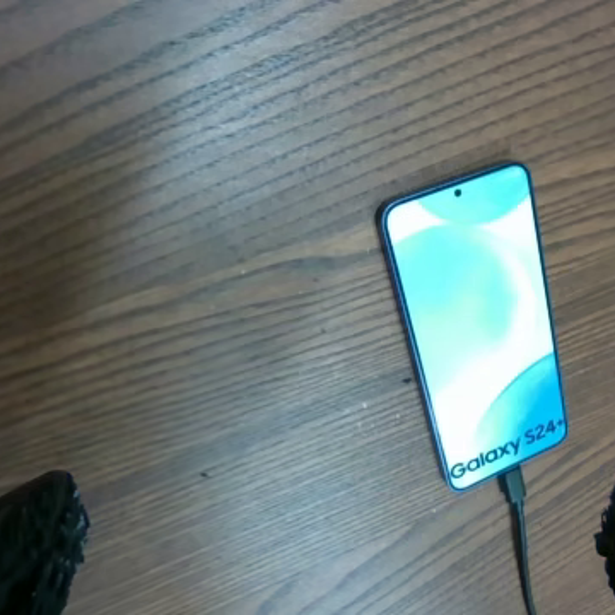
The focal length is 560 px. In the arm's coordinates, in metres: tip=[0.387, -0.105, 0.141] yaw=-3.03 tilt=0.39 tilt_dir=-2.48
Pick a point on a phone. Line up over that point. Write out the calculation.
Phone: at (458, 228)
Going straight down, the gripper lands at: (233, 302)
Offset right in the image ~ 0.099 m
Offset up in the image ~ 0.029 m
Image right, in the arm's axes = (cos(yaw), sin(yaw)) = (cos(-3.03), sin(-3.03)) = (-0.994, -0.111)
Image up, in the arm's axes = (-sin(yaw), cos(yaw)) = (0.111, -0.994)
Move = offset right * image right + offset up * image up = 0.099 * (-0.994, -0.111) + 0.029 * (0.111, -0.994) = (-0.095, -0.040) m
New position = tip + move = (0.387, -0.105) + (-0.095, -0.040) = (0.292, -0.145) m
Length of the move = sqrt((-0.095)**2 + (-0.040)**2) = 0.103 m
Already lined up (within 0.02 m)? 0.103 >= 0.02, so no
